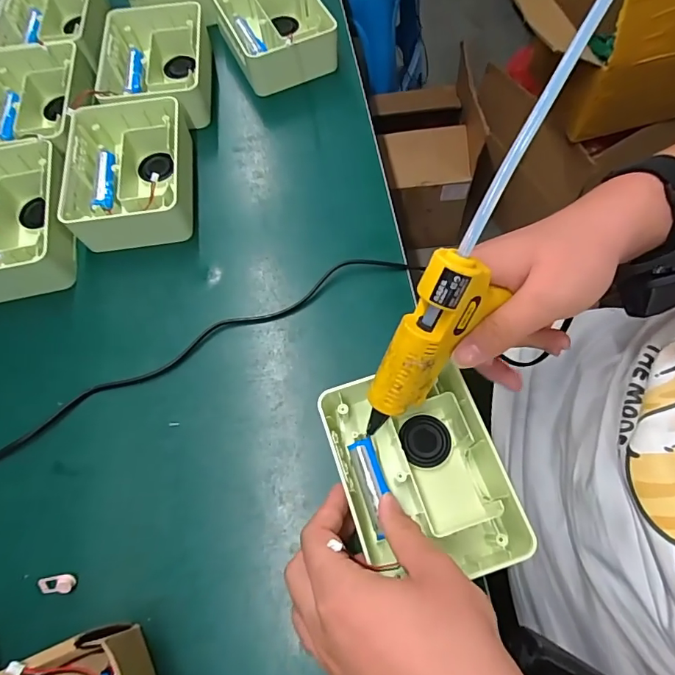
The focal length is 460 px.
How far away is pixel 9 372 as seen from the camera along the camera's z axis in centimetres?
39.1

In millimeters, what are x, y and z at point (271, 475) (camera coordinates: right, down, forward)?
(-51, 106, 351)

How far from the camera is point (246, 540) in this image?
1.099 ft

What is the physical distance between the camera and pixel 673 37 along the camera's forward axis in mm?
715

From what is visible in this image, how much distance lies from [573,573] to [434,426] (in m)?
0.16

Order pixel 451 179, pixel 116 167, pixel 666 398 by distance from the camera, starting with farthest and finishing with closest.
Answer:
pixel 451 179 → pixel 116 167 → pixel 666 398

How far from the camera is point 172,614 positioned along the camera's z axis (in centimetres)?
31.4

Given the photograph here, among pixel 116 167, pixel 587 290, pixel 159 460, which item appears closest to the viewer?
pixel 587 290

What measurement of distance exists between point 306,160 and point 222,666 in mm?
447

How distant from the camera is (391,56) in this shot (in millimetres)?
1271

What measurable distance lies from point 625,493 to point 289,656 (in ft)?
0.83

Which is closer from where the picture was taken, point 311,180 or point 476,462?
point 476,462

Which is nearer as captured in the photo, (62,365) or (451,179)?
(62,365)

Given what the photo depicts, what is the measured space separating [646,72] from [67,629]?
1050 mm

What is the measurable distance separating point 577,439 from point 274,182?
36.5 centimetres

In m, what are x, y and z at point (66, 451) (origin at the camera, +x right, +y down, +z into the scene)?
(-0.213, 0.090, 0.359)

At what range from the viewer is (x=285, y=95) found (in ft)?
1.71

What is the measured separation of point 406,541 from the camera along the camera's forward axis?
0.28 metres

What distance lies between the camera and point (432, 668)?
20.4cm

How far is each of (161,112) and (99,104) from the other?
0.06 meters

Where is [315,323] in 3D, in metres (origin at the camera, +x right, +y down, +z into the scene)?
(-0.020, -0.012, 0.402)

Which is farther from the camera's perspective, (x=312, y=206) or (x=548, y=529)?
(x=312, y=206)

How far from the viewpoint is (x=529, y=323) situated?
274 millimetres
